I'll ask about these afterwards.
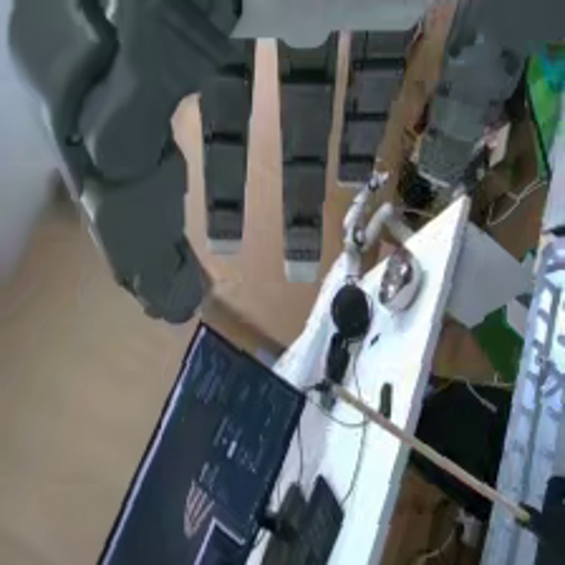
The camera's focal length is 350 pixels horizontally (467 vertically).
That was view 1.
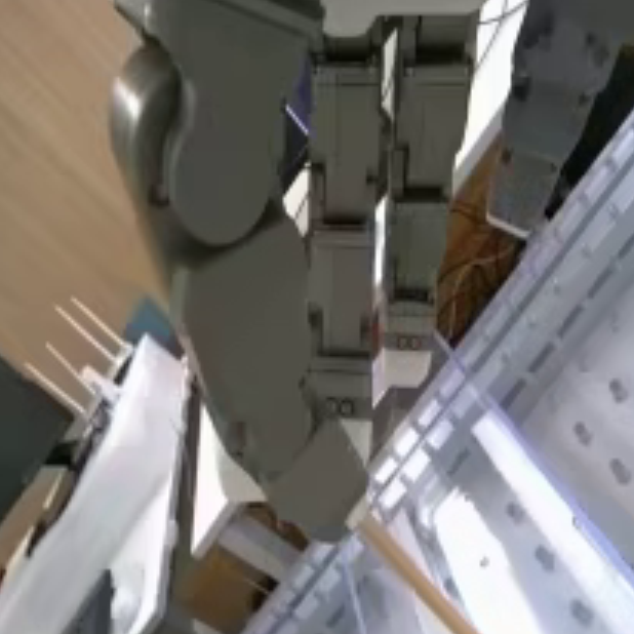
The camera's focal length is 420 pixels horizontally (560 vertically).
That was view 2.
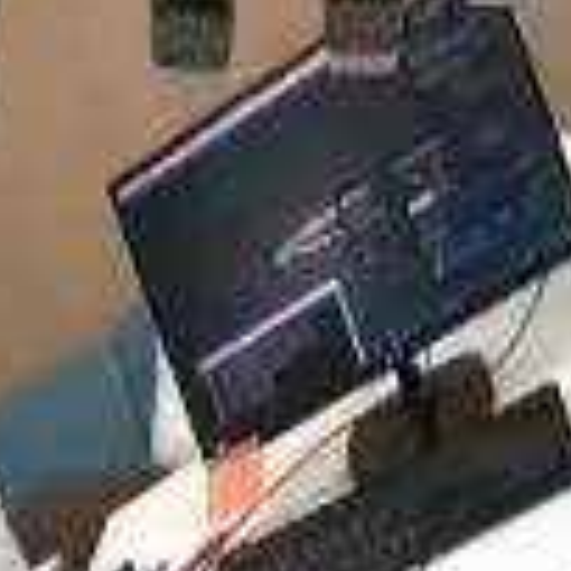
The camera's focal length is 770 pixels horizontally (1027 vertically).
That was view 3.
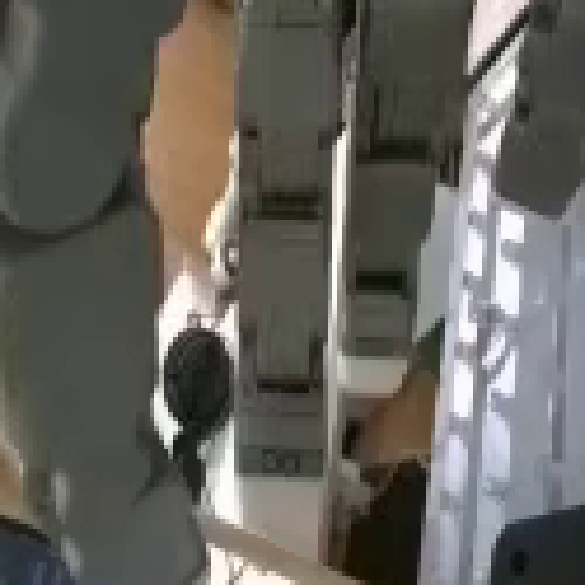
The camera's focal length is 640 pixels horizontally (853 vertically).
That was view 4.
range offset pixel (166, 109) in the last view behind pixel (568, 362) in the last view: 288.5cm
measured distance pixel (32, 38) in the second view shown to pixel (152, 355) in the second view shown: 189.6cm
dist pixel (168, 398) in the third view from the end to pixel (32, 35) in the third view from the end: 203.6cm
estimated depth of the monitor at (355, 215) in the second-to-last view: 97.7cm
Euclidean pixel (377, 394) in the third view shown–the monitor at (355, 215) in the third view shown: 26.9cm
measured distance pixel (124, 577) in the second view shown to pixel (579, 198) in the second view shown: 85.8cm
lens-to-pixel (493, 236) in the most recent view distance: 27.8cm
